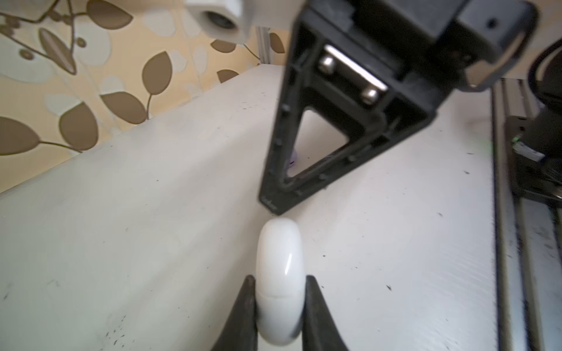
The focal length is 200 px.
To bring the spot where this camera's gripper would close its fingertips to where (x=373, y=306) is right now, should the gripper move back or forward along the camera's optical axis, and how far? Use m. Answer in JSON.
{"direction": "forward", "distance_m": 0.087}

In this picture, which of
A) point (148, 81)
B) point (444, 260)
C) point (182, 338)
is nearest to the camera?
point (182, 338)

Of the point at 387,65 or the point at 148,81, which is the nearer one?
the point at 387,65

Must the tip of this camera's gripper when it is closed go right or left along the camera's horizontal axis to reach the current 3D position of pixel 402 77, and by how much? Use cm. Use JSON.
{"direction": "right", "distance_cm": 4.7}

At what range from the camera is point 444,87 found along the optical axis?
0.075 meters

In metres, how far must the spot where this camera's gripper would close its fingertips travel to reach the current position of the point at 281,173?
0.052

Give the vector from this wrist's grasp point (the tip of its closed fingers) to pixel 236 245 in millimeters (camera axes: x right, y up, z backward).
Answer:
(-53, -30, -146)

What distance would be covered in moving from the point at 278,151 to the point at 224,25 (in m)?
0.085

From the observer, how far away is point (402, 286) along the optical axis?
19.0 cm

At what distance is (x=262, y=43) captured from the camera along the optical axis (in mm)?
791

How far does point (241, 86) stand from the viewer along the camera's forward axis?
0.636 meters

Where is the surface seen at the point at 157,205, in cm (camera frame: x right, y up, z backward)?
(-19.0, -4.4, -30.3)

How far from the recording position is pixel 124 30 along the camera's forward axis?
46.6 cm

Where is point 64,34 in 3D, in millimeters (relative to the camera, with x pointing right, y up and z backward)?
(-438, 266, -396)

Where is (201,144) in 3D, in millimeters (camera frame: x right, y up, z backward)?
(-169, 61, -416)

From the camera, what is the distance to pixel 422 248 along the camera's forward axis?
0.213 m

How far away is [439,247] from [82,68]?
709mm

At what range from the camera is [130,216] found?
294 millimetres

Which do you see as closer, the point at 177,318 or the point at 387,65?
the point at 387,65

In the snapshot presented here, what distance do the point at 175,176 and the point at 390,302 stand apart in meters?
0.351

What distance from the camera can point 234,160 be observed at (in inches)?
14.27

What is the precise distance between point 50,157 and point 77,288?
0.380 m

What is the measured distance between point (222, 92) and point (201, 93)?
10.1 cm

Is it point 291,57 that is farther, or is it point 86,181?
point 86,181

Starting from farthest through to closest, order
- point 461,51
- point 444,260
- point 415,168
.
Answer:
point 415,168 > point 444,260 > point 461,51

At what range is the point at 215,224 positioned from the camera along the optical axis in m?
0.266

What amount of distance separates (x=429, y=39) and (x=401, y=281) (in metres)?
0.205
